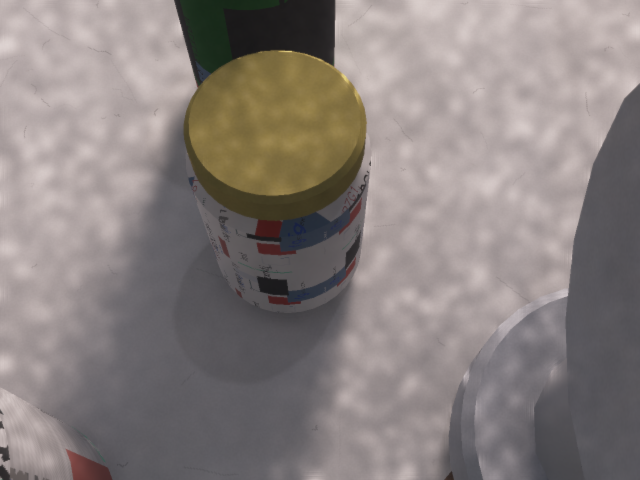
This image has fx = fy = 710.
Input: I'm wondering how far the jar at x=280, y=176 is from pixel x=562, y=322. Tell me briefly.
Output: Somewhere around 0.124 m.
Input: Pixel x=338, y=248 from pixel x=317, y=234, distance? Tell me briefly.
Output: Best guess: 0.023 m.
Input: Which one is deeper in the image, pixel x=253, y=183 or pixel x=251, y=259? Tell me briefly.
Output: That's pixel x=251, y=259.
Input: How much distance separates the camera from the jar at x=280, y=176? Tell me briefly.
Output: That's 0.215 m.
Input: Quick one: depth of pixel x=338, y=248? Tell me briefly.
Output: Maybe 0.256 m.
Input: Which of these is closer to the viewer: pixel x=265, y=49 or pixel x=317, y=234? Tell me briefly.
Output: That's pixel x=317, y=234.
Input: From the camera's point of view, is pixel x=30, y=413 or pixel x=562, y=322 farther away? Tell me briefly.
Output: pixel x=562, y=322
